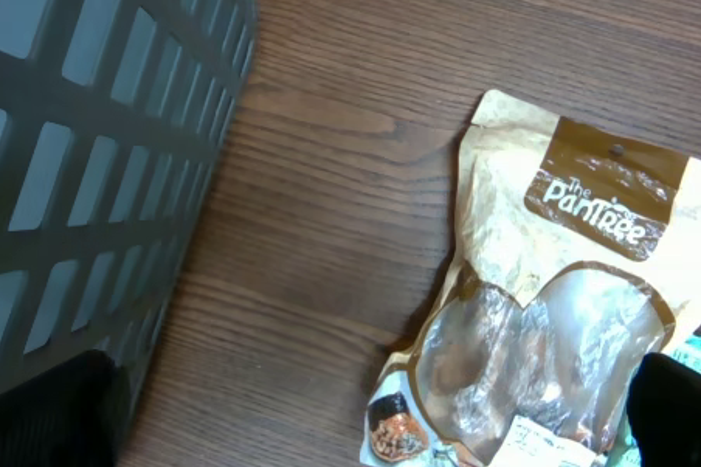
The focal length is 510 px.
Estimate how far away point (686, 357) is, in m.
0.26
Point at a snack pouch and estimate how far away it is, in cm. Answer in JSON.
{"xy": [610, 227], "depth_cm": 25.9}
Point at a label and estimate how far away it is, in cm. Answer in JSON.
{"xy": [605, 183], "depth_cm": 26.2}
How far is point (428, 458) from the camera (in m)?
0.28
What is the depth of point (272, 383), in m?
0.30
